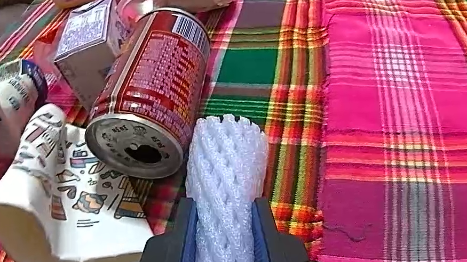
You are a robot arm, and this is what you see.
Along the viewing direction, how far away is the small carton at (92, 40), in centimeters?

17.7 cm

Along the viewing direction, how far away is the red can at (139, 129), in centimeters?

13.7 cm

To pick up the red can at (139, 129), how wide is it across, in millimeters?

44 mm

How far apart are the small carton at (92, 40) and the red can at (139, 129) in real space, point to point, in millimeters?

77 mm

